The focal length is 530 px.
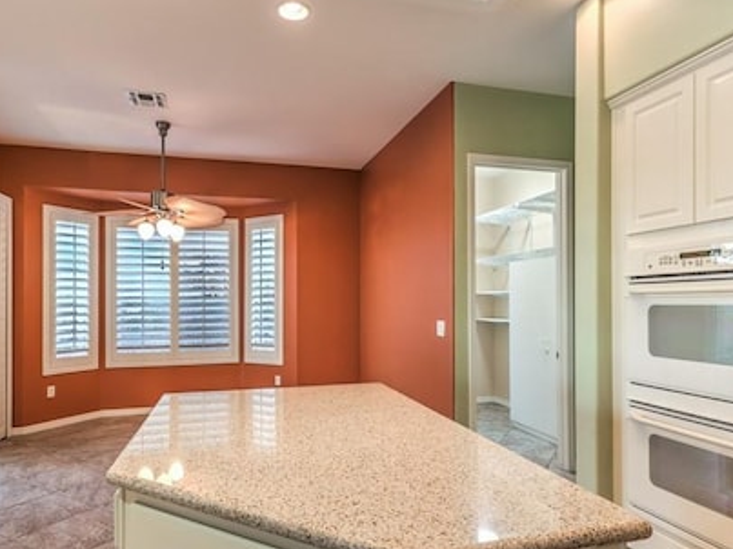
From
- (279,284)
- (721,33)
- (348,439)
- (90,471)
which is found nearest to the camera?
(348,439)

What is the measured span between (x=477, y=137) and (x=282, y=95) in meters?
1.38

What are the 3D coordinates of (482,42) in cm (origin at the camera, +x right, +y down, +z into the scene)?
(65, -129, 308)

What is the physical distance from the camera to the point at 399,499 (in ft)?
3.57

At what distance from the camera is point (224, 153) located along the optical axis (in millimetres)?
5222

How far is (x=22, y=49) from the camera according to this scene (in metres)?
3.07

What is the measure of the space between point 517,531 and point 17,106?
4.47 metres

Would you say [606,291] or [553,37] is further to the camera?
[553,37]

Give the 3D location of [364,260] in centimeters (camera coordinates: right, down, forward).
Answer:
(-3, -13, 552)

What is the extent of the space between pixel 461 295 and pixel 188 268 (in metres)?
3.52

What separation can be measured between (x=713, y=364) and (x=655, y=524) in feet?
2.53

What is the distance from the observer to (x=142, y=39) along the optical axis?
2.96 m

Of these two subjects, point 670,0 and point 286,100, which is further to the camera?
point 286,100

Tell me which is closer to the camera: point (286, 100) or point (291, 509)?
point (291, 509)

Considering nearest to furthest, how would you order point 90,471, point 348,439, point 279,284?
point 348,439 → point 90,471 → point 279,284

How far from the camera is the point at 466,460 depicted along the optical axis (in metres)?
1.37

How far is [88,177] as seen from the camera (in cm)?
502

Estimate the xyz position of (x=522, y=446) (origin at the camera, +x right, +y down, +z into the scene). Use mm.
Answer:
(1309, 1455, 4373)

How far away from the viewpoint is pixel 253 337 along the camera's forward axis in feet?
19.2

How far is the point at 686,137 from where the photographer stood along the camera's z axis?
2214mm

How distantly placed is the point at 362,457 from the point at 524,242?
4.83m

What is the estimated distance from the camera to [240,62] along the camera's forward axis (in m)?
3.27

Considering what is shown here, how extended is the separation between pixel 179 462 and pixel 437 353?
2542 mm
